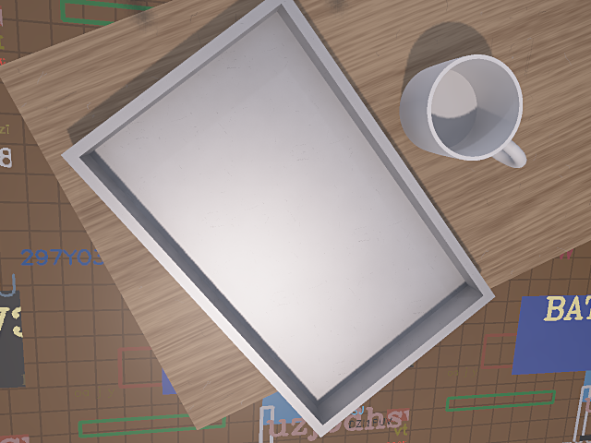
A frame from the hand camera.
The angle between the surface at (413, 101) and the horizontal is 89 deg.
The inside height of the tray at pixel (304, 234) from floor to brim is 2.9 centimeters.
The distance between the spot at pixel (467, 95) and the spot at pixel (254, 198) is 20.5 centimeters.
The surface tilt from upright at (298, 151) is 90 deg.
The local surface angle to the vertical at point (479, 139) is 2 deg.
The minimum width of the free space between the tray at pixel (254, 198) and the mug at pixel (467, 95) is 2.3 centimeters.
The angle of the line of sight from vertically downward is 14 deg.
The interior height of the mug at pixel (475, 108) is 6.3 centimeters.
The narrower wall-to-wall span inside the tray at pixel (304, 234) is 17.9 centimeters.
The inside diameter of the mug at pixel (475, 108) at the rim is 7.1 centimeters.
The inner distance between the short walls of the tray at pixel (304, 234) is 29.0 centimeters.
